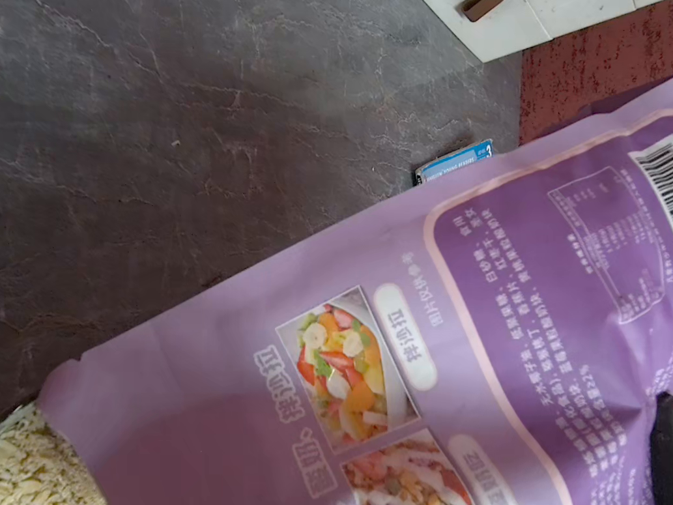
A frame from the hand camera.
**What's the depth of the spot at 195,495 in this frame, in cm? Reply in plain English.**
The spot at 195,495 sits about 11.0 centimeters away.

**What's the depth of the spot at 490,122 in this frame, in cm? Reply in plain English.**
The spot at 490,122 sits about 60.9 centimeters away.

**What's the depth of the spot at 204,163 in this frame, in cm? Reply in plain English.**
The spot at 204,163 sits about 25.1 centimeters away.

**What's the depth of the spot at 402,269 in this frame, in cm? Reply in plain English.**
The spot at 402,269 sits about 13.1 centimeters away.

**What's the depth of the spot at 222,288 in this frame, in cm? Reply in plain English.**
The spot at 222,288 sits about 13.1 centimeters away.

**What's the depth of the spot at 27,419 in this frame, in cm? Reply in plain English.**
The spot at 27,419 sits about 13.2 centimeters away.

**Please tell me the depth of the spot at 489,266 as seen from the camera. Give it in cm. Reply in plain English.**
It's about 13.2 centimeters away.

